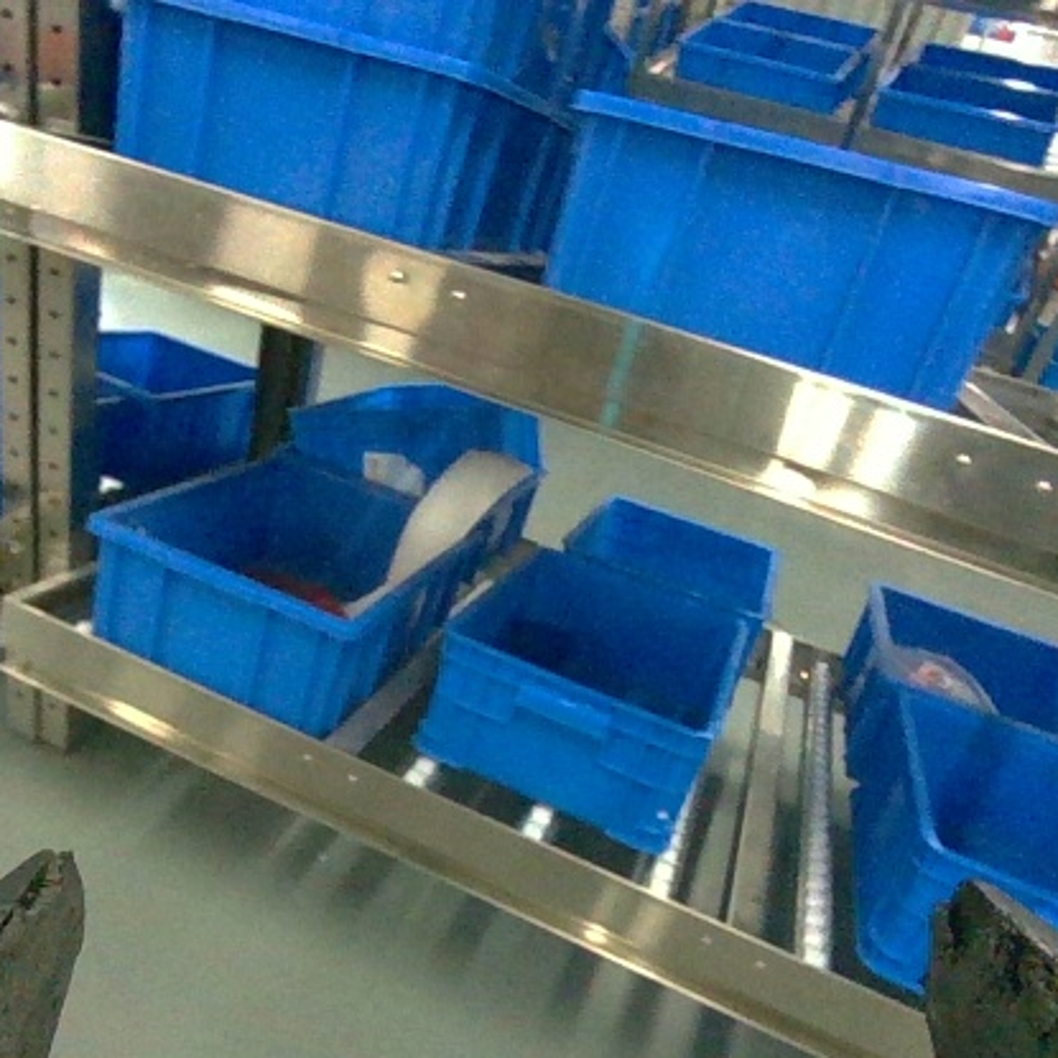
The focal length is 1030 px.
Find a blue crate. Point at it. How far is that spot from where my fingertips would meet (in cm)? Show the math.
Where the fingertips would meet: at (497, 863), depth ≈ 10.1 cm
Blue crate: at (888, 266), depth ≈ 75.5 cm
Forward = object depth - fingertip depth = 75.5 - 10.1 = 65.4 cm
Right of the fingertips ≈ 34.8 cm
Down from the fingertips ≈ -29.5 cm
Straight-line distance = √(forward² + right² + down²) = √(65.4² + 34.8² + (-29.5)²) = 79.7 cm
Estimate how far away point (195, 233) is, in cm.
95.5
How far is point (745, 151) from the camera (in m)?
0.761
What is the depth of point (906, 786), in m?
1.156
